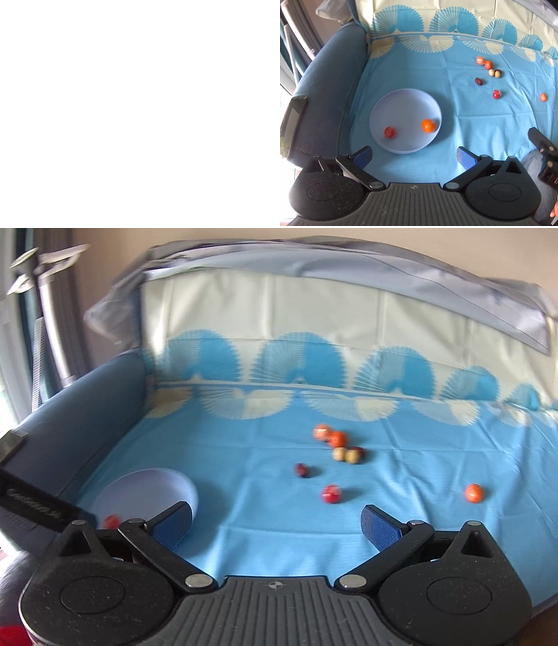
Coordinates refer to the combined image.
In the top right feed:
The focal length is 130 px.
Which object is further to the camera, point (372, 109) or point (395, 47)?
point (395, 47)

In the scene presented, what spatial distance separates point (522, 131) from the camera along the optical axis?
0.315 metres

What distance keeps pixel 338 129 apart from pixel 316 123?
74mm

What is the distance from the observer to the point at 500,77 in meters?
0.432

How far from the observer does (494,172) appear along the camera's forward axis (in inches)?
3.17

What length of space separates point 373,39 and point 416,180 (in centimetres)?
64.5

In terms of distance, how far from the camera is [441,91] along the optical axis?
42.1cm

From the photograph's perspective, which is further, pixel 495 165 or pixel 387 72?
pixel 387 72

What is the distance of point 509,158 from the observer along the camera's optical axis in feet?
0.258

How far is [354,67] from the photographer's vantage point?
1.427ft

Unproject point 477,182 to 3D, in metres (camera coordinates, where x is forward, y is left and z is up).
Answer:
(0.058, -0.034, -0.036)

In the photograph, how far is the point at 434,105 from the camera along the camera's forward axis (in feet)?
1.206

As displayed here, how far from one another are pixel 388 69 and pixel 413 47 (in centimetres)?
17.3

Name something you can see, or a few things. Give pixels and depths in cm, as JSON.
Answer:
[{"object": "round orange fruit", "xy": [427, 125], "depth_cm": 32.9}, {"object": "blue fan-patterned cloth", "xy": [479, 121], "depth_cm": 35.3}, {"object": "mottled red fruit", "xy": [389, 132], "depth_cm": 33.1}, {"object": "pale lilac round plastic plate", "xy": [401, 104], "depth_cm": 39.4}]

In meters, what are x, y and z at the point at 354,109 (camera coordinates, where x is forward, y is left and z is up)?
(0.407, 0.209, 0.025)

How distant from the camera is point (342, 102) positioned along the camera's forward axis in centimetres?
35.7

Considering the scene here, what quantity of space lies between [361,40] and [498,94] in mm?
609

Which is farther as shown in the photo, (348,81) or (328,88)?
(348,81)
